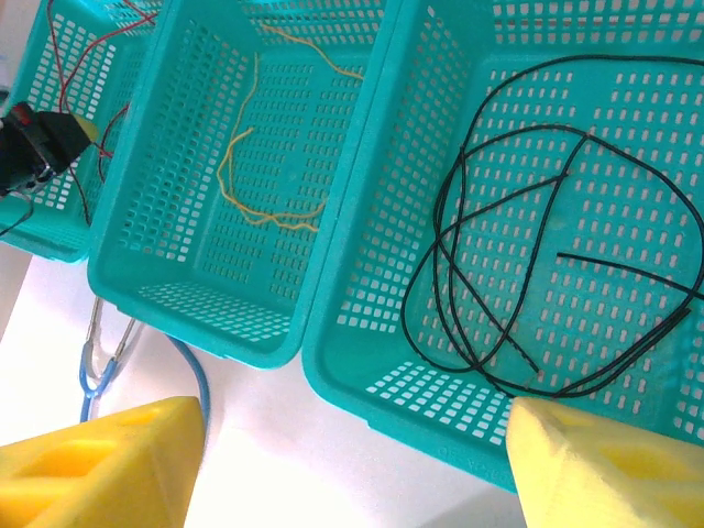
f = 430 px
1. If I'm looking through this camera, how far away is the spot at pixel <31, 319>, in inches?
Estimated at 24.9 inches.
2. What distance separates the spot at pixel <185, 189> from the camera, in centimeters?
I'd say 48.1 centimeters.
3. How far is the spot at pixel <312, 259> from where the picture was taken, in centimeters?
31.1 centimeters, roughly.
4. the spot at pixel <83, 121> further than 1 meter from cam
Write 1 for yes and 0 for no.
0
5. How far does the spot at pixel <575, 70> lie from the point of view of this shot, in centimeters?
About 35.3 centimeters from the camera.
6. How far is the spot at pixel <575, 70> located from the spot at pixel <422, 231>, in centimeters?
Close to 18.1 centimeters.
